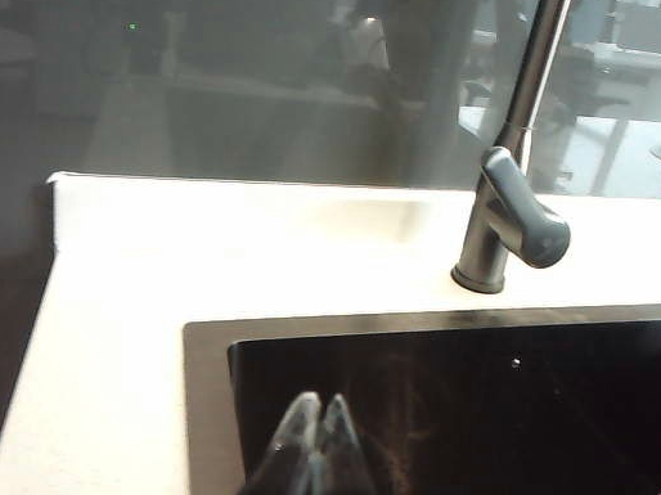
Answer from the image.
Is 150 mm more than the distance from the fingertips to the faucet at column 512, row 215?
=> Nope.
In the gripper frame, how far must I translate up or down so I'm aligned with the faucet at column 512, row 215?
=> 132 mm down.
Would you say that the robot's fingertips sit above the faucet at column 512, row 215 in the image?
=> Nope.
